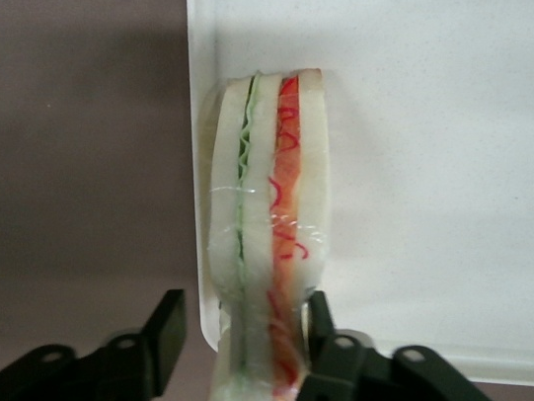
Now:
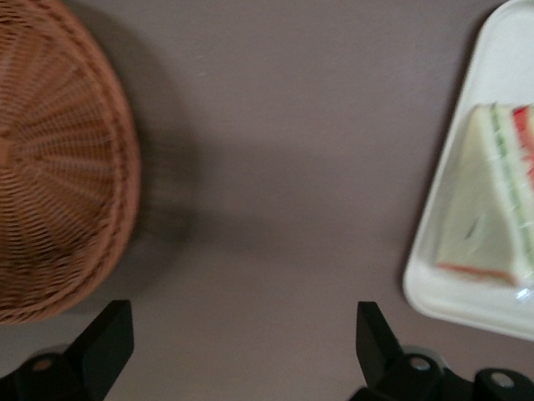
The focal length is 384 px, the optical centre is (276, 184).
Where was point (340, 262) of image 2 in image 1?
[121, 313]
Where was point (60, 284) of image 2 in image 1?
out of view
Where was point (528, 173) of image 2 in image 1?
[270, 209]
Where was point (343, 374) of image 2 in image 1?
out of view
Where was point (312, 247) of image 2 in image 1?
[79, 301]
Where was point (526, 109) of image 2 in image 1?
[299, 78]
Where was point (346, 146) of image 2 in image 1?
[65, 171]
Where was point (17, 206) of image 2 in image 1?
out of view
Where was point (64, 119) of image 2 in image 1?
out of view
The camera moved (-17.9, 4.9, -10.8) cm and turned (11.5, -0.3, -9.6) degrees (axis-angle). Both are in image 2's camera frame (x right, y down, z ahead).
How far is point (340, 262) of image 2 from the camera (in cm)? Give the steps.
Match in image 1: (121, 313)
Lens distortion: small
Corrected for the turn = (121, 313) rotated by (-11.5, 0.3, 9.6) degrees = (82, 374)
Disparity in x = 82 − 340 = -258 px
Pixels from centre = 82 − 276 = -194 px
Depth = (focal length × move right − pixels from centre × move ahead) ÷ disparity = (384 × (-17.9) − (-194) × (-10.8)) ÷ (-258) = (-6873.6 − 2095.2) ÷ (-258) = -8968.8 ÷ (-258) = 34.8 cm
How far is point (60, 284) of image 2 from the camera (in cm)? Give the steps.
Match in image 1: out of view, so can't triangulate
Depth by eye ≈ 32.4 cm
